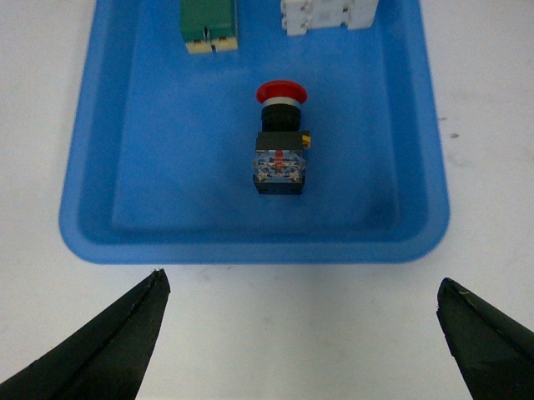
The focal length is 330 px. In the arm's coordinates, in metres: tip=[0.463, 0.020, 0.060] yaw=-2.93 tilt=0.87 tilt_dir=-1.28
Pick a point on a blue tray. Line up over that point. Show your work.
Blue tray: pixel (160, 191)
Spot straight below the gripper: (293, 302)
Error right in the image ~ -0.104 m
Error up in the image ~ 0.083 m
Image right, in the arm's axes = (cos(yaw), sin(yaw)) = (cos(-2.93), sin(-2.93)) = (-0.978, -0.210)
Image up, in the arm's axes = (-sin(yaw), cos(yaw)) = (0.210, -0.978)
Move = error right * image right + error up * image up = -0.104 * (-0.978, -0.210) + 0.083 * (0.210, -0.978) = (0.119, -0.059) m
Target = tip + move = (0.463, 0.020) + (0.119, -0.059) = (0.582, -0.039) m
Length of the move = sqrt(0.119**2 + (-0.059)**2) = 0.133 m
Lined up before moving (within 0.02 m)? 0.133 >= 0.02, so no
